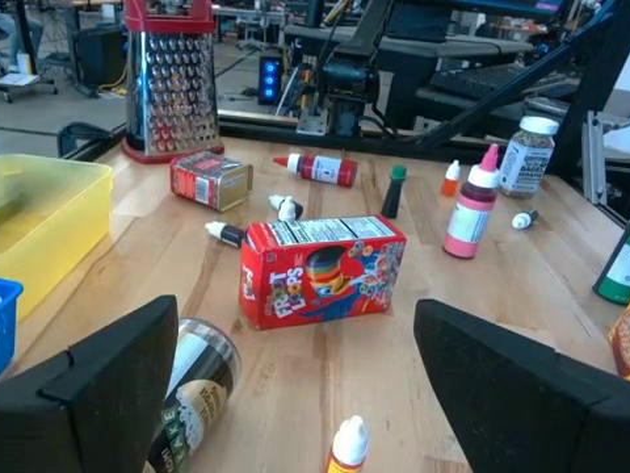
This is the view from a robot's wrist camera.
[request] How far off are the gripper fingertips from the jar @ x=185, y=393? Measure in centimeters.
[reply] About 12.6 centimeters.
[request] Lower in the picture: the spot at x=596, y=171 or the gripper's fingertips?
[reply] The gripper's fingertips.
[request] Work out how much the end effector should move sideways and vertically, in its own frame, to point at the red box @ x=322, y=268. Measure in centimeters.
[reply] Right 3.3 centimeters and down 6.4 centimeters.
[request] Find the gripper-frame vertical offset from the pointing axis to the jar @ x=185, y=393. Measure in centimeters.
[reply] Down 8.8 centimeters.
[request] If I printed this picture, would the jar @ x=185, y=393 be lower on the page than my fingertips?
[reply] Yes.
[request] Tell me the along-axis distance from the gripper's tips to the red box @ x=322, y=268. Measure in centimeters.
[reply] About 17.8 centimeters.
